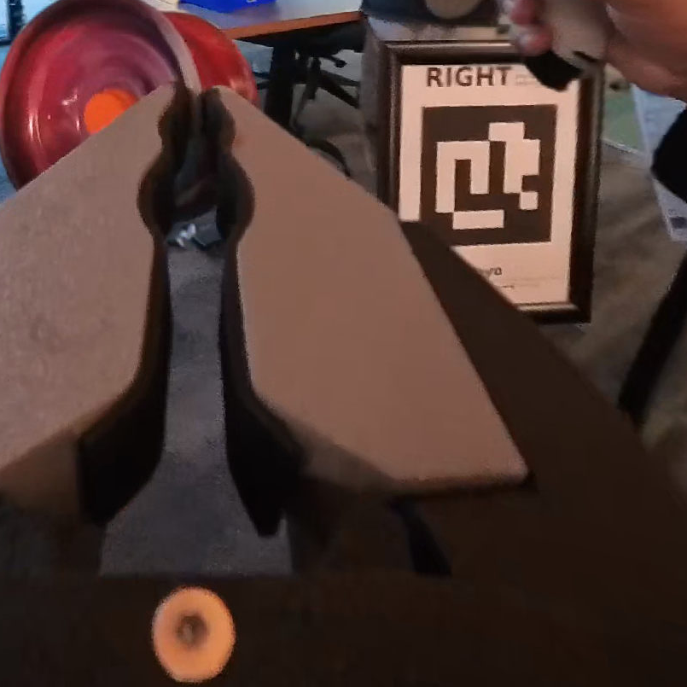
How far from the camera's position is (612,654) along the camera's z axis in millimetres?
66

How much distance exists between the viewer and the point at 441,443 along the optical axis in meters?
0.07

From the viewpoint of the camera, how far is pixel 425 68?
0.70 meters

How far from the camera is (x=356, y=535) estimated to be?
2.66 inches

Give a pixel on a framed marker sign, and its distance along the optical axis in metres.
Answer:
(490, 170), 0.761 metres

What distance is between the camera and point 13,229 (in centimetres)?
8.6

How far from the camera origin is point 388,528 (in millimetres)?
69

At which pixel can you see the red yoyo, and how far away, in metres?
(90, 99), 0.140 metres
